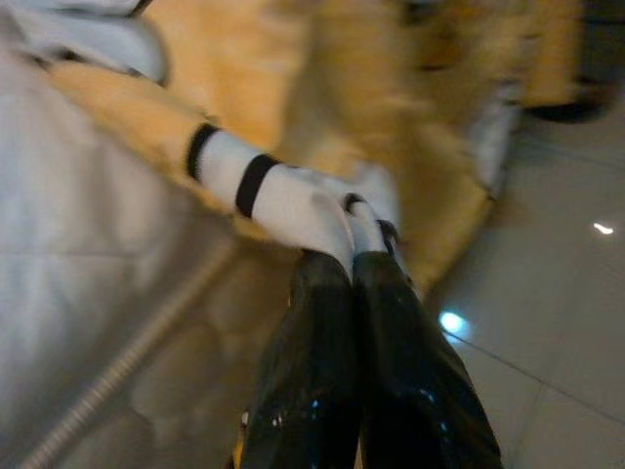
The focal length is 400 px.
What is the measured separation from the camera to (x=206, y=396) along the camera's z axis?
276 mm

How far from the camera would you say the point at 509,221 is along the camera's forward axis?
2.787 ft

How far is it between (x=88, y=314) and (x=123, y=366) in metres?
0.04

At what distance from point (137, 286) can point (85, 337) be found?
0.04 meters

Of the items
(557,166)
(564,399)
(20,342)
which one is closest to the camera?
(20,342)

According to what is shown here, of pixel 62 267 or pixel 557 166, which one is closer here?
pixel 62 267

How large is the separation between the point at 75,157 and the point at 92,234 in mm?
39

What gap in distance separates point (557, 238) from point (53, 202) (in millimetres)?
893

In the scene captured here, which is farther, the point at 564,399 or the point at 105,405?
the point at 564,399

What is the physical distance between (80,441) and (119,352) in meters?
0.05

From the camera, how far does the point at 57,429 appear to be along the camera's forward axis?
0.663 feet

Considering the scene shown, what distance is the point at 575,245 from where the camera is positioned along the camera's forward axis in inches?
32.08

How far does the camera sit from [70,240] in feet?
0.65

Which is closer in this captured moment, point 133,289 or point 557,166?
point 133,289

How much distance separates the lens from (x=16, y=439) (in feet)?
0.61

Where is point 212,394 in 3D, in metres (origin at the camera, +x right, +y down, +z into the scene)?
(-0.073, 0.114, 0.281)

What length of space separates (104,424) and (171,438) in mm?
55

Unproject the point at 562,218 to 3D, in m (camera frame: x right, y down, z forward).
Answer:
(0.521, -0.030, 0.837)

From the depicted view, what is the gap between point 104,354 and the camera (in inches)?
8.45

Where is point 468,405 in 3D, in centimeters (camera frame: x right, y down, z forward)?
(2.3, 2.6, 5.9)

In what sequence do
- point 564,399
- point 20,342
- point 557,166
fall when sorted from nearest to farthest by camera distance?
point 20,342, point 564,399, point 557,166

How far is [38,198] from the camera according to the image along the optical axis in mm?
194

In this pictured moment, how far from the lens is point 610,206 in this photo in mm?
829
